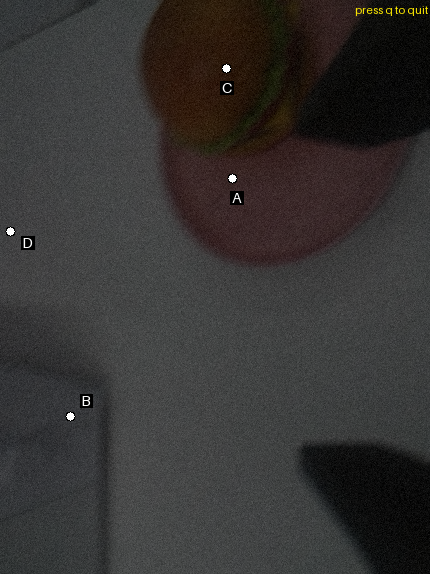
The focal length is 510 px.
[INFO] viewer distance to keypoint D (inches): 25.3
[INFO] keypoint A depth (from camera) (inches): 16.7
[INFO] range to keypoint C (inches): 12.5
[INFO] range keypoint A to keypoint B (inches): 10.6
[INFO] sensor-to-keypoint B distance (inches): 19.1
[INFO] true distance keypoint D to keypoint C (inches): 16.7
